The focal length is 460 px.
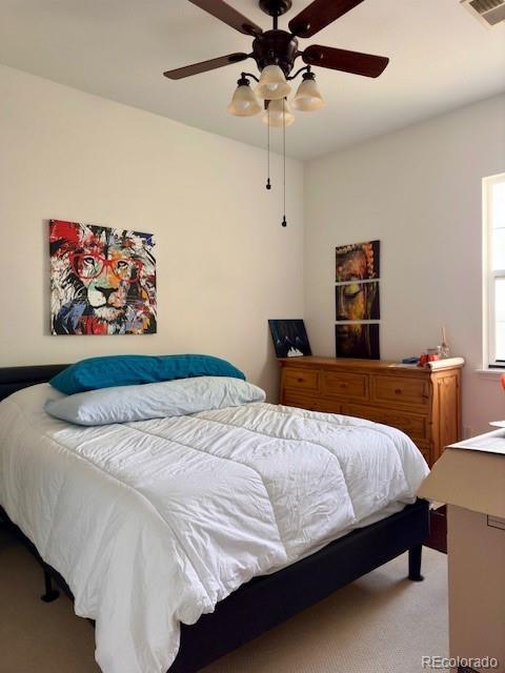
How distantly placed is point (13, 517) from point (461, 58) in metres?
3.46

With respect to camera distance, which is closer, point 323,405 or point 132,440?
point 132,440

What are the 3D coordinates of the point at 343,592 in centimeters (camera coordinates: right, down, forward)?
(42, 117, 212)

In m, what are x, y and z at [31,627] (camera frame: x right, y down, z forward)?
(-0.91, 1.20, 1.91)

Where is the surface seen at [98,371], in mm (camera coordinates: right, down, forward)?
(-873, 200, 2631)

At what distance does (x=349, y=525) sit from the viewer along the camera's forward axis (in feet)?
5.89

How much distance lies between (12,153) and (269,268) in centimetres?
227

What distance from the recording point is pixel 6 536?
108 inches

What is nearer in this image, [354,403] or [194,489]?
[194,489]

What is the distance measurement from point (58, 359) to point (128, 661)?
2.21m

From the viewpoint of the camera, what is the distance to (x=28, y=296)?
294cm

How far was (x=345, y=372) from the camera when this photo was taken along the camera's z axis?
369 cm

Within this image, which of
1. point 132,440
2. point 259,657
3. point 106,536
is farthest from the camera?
point 132,440

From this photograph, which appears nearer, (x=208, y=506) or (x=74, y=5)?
(x=208, y=506)

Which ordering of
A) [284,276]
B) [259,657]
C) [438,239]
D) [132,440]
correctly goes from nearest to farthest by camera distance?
[259,657], [132,440], [438,239], [284,276]

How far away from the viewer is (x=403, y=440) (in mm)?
2162

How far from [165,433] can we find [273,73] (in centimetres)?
165

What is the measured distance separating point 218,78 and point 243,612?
293 cm

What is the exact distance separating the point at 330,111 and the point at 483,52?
3.59 feet

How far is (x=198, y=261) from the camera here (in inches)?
150

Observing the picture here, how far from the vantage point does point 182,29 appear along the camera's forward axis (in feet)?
8.09

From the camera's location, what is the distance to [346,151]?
167 inches

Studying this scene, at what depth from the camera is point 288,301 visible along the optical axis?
4.53 meters
